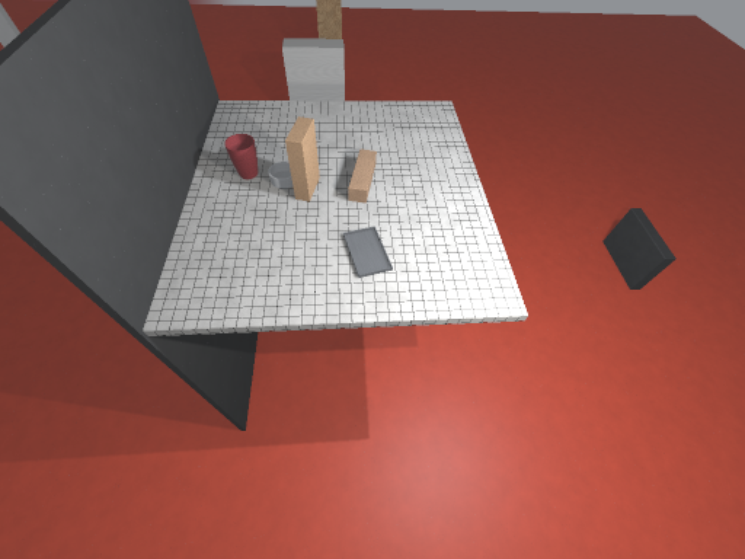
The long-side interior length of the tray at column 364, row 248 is 14 cm.
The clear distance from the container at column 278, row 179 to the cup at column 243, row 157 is 4 cm.
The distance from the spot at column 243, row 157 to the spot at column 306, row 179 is 20 cm.
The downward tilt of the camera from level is 55°.
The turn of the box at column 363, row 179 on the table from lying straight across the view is 81°.
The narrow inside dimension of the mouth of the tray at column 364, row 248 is 8 cm.
